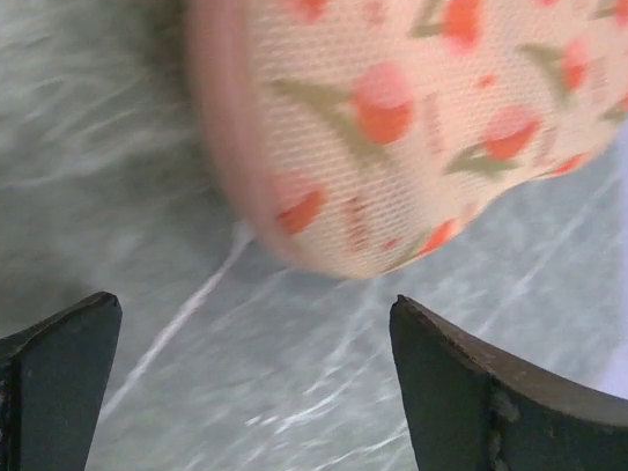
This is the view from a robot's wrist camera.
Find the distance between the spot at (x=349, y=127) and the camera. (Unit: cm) Roughly 13.2 cm
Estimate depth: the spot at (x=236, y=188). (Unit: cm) Roughly 12.6 cm
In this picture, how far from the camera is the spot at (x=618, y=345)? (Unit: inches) Roughly 26.2 in
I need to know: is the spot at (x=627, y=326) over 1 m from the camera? Nope
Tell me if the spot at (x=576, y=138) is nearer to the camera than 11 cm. Nope
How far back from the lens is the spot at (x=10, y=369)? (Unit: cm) Roughly 8.5 cm
